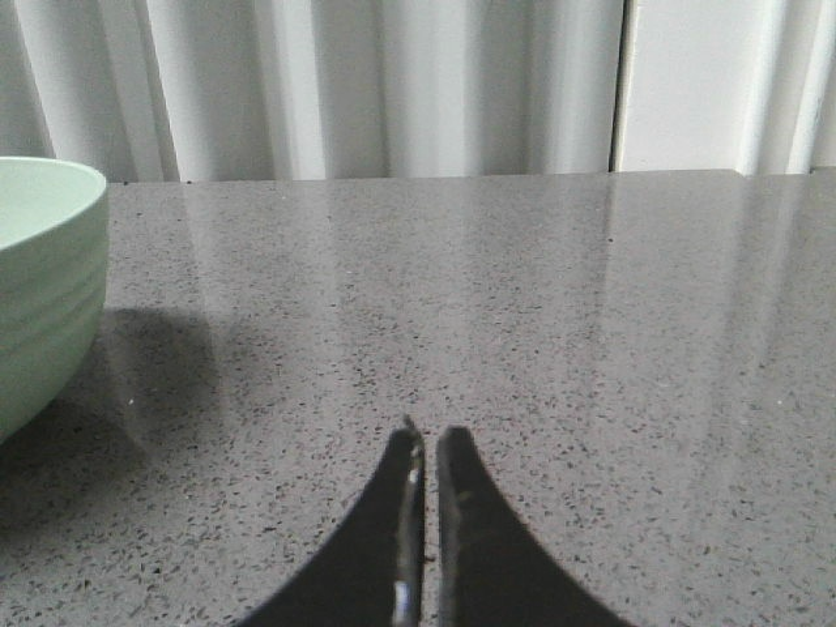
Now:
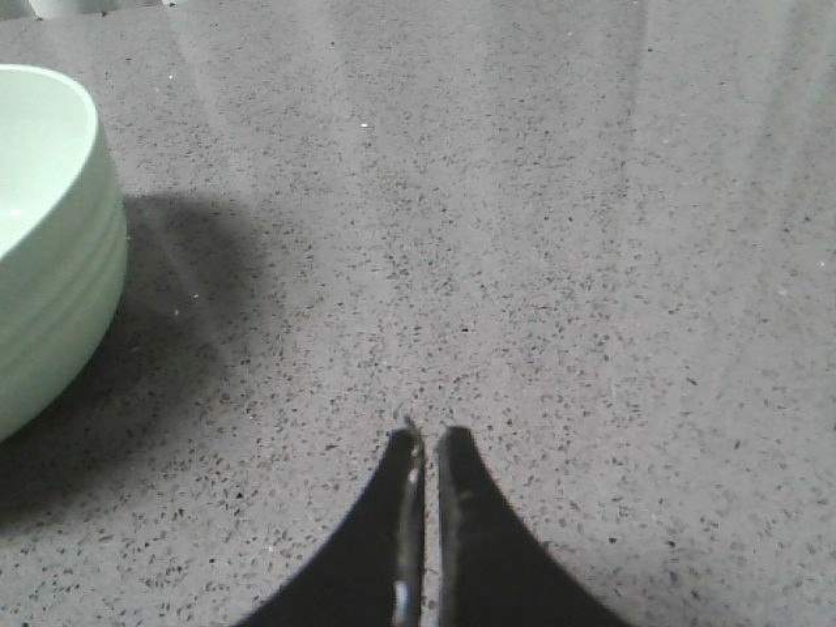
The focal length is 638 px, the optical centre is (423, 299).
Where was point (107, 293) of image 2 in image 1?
[69, 345]
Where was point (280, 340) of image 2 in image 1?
[233, 430]
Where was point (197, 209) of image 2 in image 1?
[175, 322]
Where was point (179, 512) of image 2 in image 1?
[84, 583]
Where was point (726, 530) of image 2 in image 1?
out of view
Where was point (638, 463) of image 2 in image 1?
[602, 562]
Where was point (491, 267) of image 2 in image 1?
[458, 383]
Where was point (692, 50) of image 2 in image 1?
[648, 243]
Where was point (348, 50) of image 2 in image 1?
[342, 222]
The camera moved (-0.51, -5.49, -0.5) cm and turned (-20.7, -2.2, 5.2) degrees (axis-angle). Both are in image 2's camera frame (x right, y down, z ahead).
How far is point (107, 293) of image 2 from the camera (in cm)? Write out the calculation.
Same point in image 1: (69, 345)
Lens distortion: small
Without the rotation = (69, 345) rotated by (20.7, 2.2, -5.2) degrees = (85, 143)
Parallax in y = 143 - 293 = -150 px
Pixels from centre = 143 - 299 = -156 px
Depth = (focal length · move down - pixels from centre · move ahead) / parallax = (638 · (-5.49) - (-156) · (-0.5)) / (-150) = (-3502.62 - 78) / (-150) = -3580.62 / (-150) = 23.9 cm
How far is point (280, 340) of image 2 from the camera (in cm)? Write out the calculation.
Same point in image 1: (233, 430)
Lens distortion: small
Without the rotation = (233, 430) rotated by (20.7, 2.2, -5.2) degrees = (264, 212)
Parallax in y = 212 - 340 = -128 px
Pixels from centre = 212 - 299 = -87 px
Depth = (focal length · move down - pixels from centre · move ahead) / parallax = (638 · (-5.49) - (-87) · (-0.5)) / (-128) = (-3502.62 - 43.5) / (-128) = -3546.12 / (-128) = 27.7 cm
